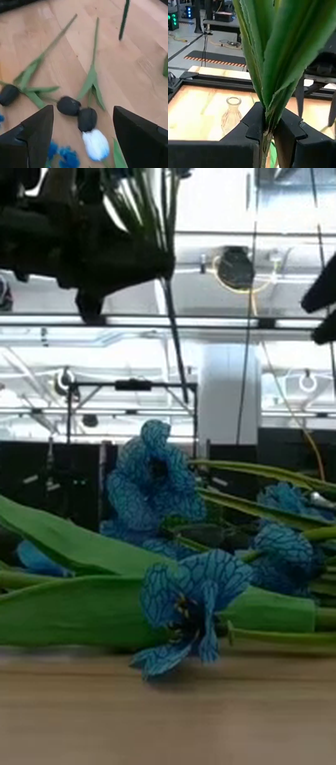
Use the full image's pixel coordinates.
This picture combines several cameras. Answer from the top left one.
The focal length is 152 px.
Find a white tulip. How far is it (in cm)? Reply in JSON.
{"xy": [95, 144], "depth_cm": 22.9}
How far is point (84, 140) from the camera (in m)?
0.24
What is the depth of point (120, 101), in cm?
29.3
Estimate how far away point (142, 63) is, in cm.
33.3
